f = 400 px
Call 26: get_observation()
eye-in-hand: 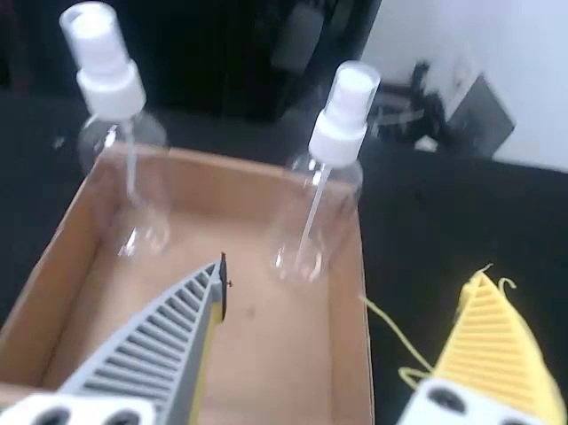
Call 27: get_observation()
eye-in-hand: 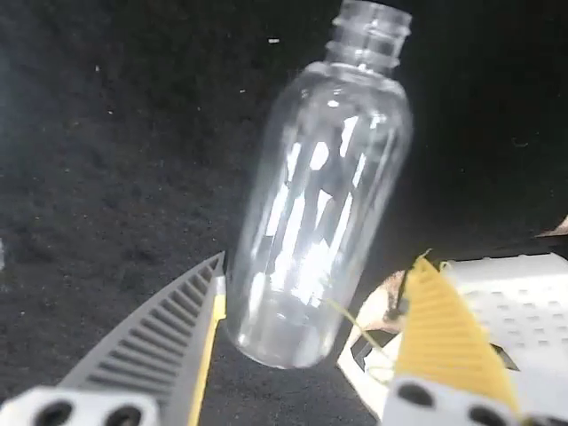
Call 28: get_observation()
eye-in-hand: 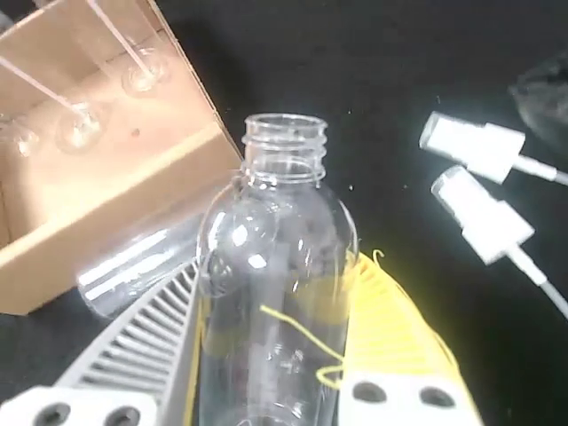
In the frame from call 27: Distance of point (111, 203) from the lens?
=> 0.155 meters.
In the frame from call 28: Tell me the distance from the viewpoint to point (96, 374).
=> 0.081 meters.
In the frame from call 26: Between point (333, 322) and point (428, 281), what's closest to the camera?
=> Point (333, 322).
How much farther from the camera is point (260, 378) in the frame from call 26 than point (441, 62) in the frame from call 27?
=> 0.078 meters.
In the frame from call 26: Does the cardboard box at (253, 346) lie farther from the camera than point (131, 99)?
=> Yes.
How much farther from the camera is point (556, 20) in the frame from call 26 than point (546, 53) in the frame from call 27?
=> 0.884 meters.
